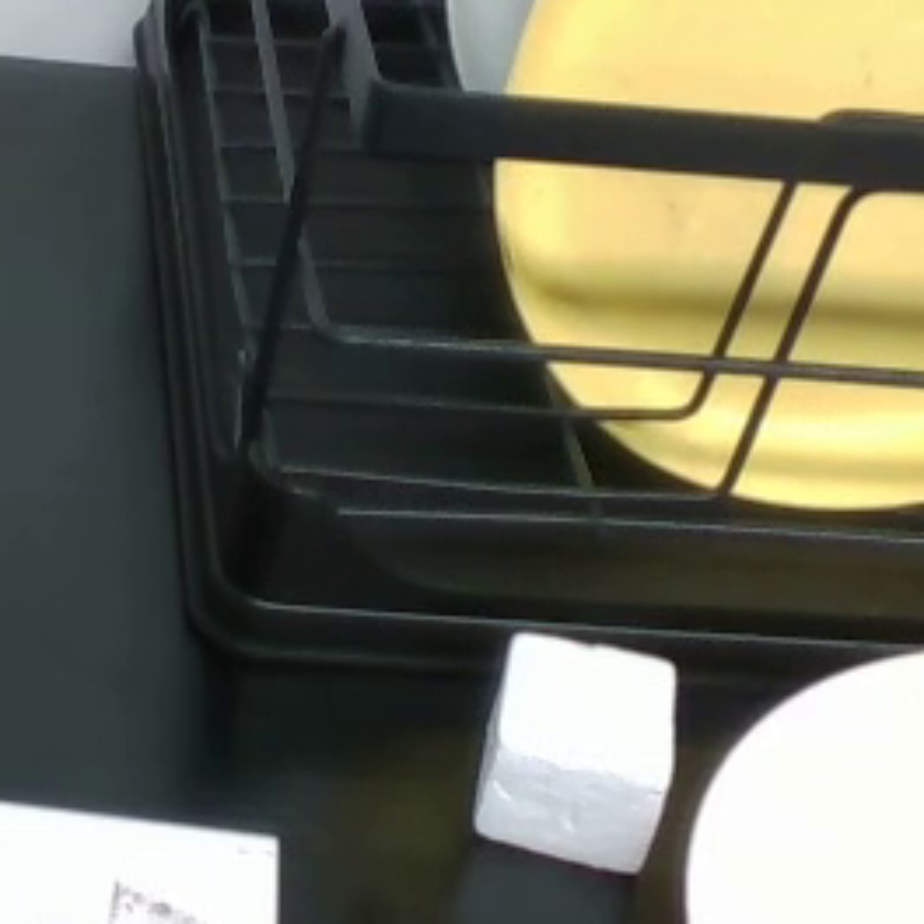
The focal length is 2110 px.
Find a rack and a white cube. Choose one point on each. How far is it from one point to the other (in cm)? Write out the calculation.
Rack: at (400, 498), depth ≈ 48.7 cm
White cube: at (579, 750), depth ≈ 41.4 cm
Difference across the image ≈ 5.8 cm
Depth difference = 48.7 - 41.4 = 7.3 cm
Distance = √(difference across the image² + depth difference²) = √(5.8² + 7.3²) = 9.3 cm
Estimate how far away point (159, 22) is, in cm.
66.6
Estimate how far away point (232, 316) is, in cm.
52.4
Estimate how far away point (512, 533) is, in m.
0.483
